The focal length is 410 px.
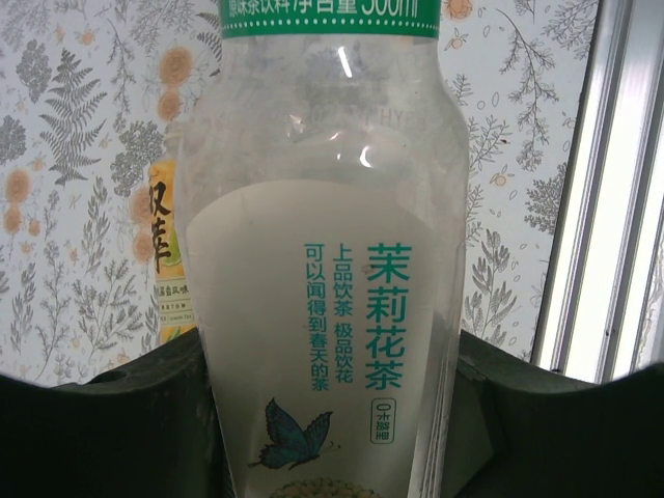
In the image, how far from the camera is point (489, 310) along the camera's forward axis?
1.034ft

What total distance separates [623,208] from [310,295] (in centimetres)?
31.0

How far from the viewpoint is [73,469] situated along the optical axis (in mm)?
46

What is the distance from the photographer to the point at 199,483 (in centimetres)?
8.3

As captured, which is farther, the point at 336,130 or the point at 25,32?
the point at 25,32

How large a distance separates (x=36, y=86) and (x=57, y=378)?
1.120 feet

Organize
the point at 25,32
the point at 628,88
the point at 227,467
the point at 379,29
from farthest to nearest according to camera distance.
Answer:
1. the point at 25,32
2. the point at 628,88
3. the point at 227,467
4. the point at 379,29

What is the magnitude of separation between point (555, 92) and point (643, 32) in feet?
0.218

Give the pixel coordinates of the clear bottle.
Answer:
(323,260)

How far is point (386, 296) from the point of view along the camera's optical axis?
6.8 cm

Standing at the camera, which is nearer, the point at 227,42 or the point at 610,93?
the point at 227,42

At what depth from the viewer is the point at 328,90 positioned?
6.6 cm

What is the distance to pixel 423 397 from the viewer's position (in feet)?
0.260

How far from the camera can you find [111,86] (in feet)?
1.445

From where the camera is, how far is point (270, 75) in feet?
0.223

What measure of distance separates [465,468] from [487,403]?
0.060ft

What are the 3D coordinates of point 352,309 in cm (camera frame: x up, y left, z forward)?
(-1.0, -0.4, 6.9)

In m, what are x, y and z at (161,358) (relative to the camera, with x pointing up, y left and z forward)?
(-0.023, 0.035, 0.084)
